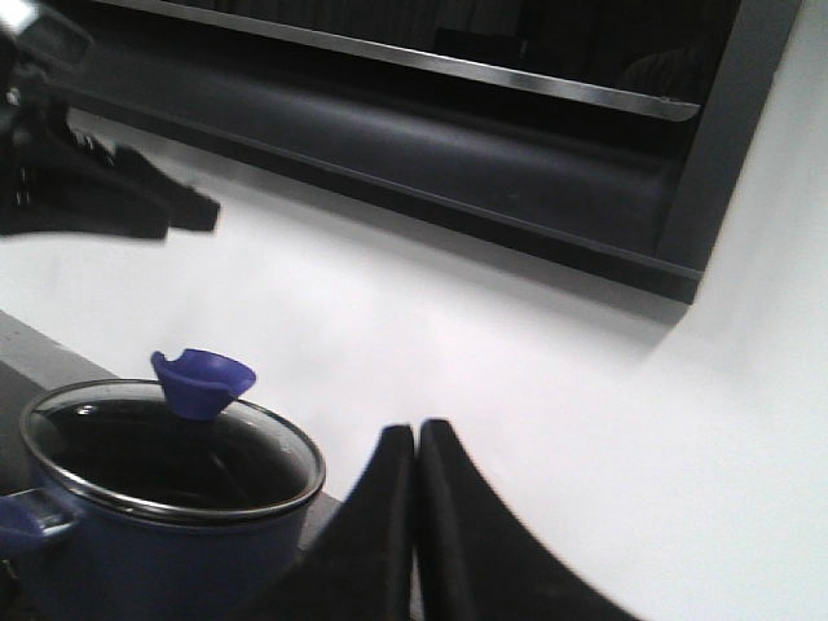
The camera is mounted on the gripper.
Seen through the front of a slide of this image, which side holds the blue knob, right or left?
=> Left
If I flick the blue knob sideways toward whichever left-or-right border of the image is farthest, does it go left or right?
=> Right
